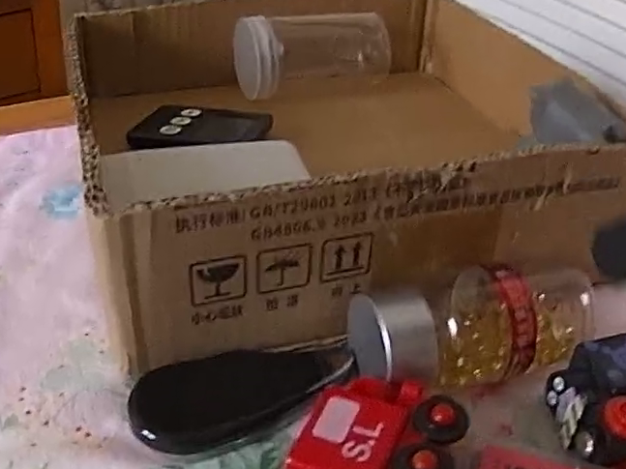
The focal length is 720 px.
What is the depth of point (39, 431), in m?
0.256
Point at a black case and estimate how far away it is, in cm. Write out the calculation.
Location: (238, 396)
Opposite edges: (129, 423), (355, 374)
Apparent span = √((355 − 129)² + (423 − 374)²) = 231 px
Physical span ≈ 8.6 cm
Depth = focal length × physical span ÷ apparent span = 720 × 8.6 ÷ 231 = 26.8 cm
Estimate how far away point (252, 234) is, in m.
0.241
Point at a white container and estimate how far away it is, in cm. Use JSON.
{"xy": [204, 169], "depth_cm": 28.4}
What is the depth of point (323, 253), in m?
0.255
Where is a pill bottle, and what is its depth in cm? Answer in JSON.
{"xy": [480, 329], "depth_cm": 24.4}
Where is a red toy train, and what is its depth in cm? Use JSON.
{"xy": [373, 445], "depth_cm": 21.6}
